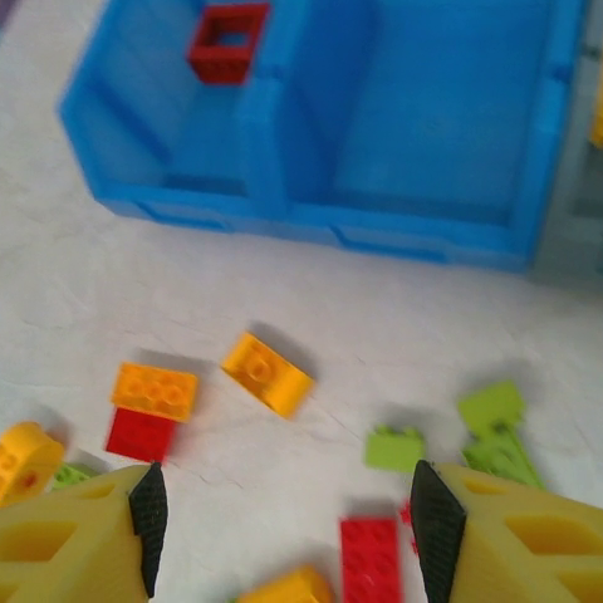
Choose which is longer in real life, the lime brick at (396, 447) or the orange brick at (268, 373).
The orange brick
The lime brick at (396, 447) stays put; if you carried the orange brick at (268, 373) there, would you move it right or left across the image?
Right
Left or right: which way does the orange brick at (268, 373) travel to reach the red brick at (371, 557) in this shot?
Right
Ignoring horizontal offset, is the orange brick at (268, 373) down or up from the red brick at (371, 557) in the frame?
Up
